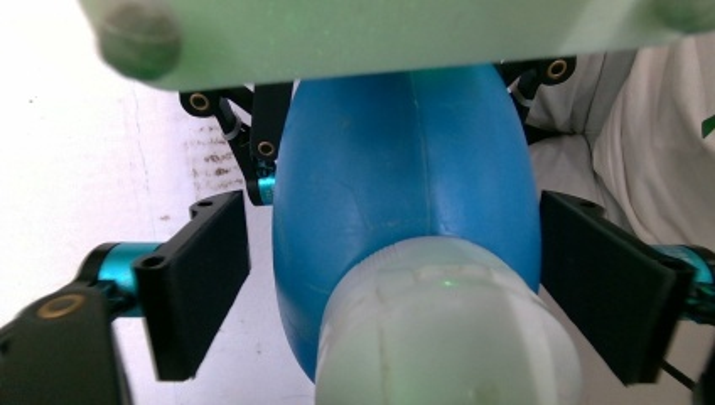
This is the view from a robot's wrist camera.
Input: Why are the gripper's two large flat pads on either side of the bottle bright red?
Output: The pads are not red; they are black.
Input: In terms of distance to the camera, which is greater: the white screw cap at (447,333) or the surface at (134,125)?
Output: surface at (134,125)
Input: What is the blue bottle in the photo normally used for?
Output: It is normally used for storing and dispensing a liquid.
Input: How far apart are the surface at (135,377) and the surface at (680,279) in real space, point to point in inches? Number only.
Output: 14.8
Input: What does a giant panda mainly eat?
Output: A giant panda mainly eats bamboo.
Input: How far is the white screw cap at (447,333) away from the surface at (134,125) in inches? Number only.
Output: 12.1
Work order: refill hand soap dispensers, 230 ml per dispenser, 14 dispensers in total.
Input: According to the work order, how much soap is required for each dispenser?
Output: 230 ml
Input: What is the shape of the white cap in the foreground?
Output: Rounded, roughly cylindrical
